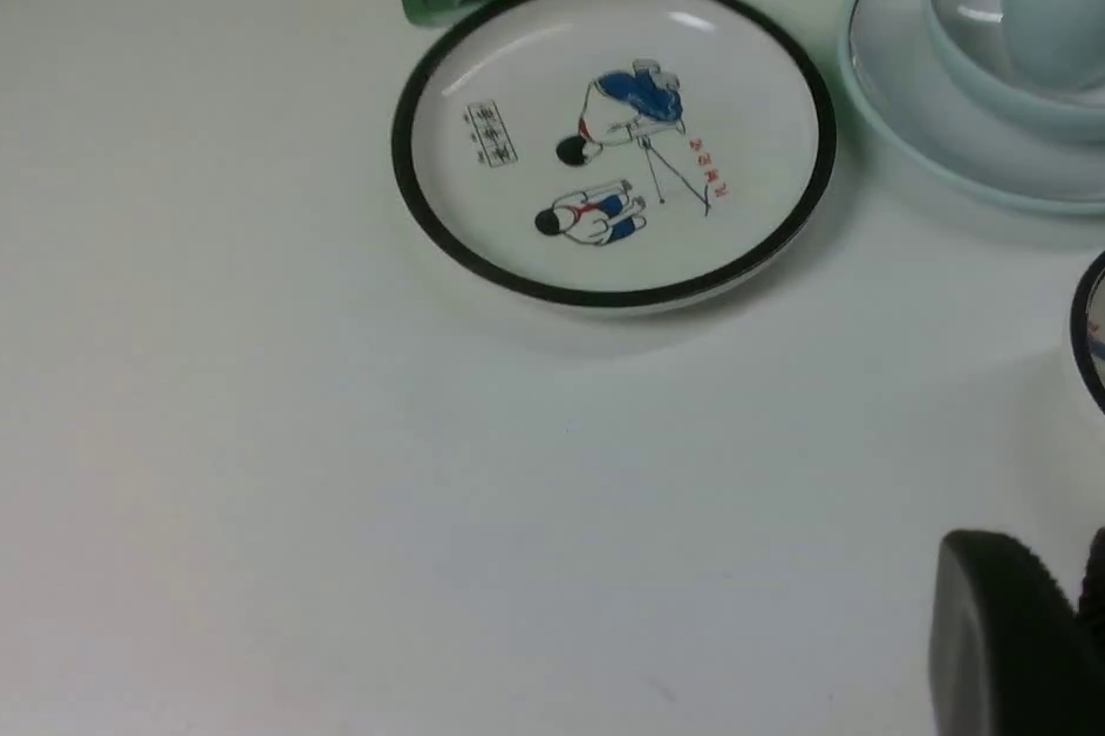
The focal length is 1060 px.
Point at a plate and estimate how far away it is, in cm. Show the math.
Location: (615, 123)
Edges: (394, 122), (833, 162)
Size in the image = sqrt((833 - 394)^2 + (162 - 122)^2) = 441 px
Actual size ≈ 18.8 cm
Distance = focal length * actual size / size in the image = 1060 * 18.8 / 441 = 45.2 cm
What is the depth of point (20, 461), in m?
0.398
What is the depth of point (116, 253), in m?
0.450
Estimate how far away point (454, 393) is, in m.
0.412
